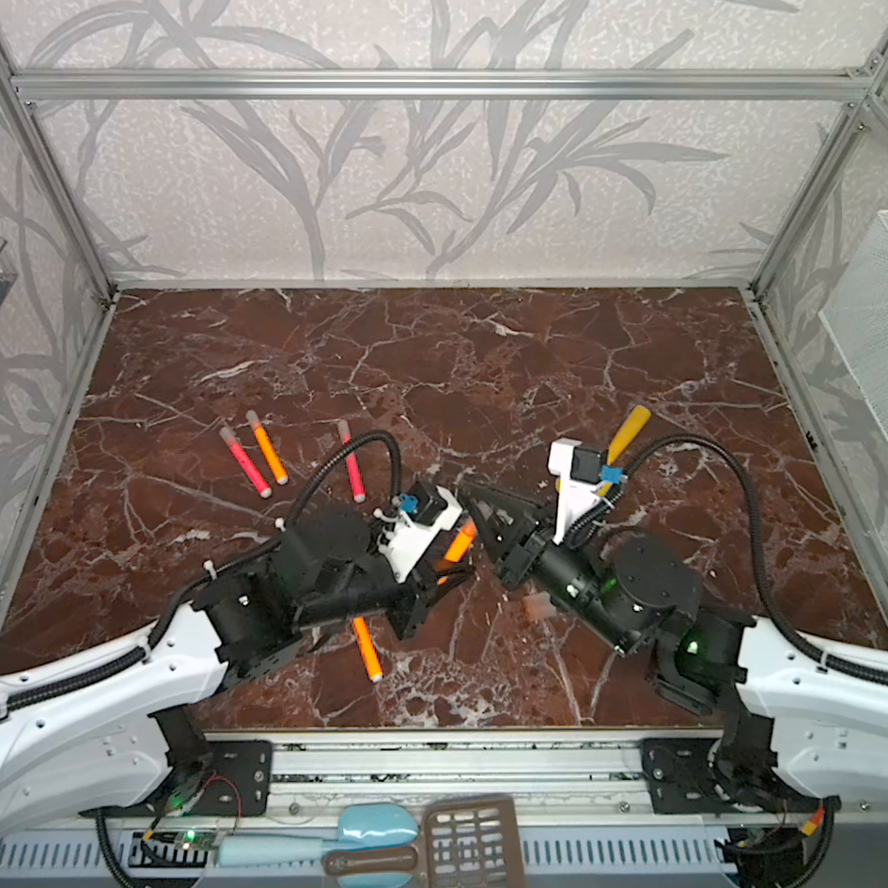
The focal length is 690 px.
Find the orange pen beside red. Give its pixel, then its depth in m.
(254, 418), 1.050 m
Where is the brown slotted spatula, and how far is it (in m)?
(470, 851), 0.715 m
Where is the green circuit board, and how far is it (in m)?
(151, 849), 0.733 m
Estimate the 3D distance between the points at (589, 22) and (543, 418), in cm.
56.3
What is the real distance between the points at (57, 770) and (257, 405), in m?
0.590
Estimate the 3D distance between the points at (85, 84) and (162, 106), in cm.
10.4
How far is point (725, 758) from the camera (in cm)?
66.0
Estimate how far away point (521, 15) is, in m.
0.922
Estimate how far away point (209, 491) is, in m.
0.979
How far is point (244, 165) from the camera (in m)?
1.092
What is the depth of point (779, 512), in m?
0.961
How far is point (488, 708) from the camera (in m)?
0.802
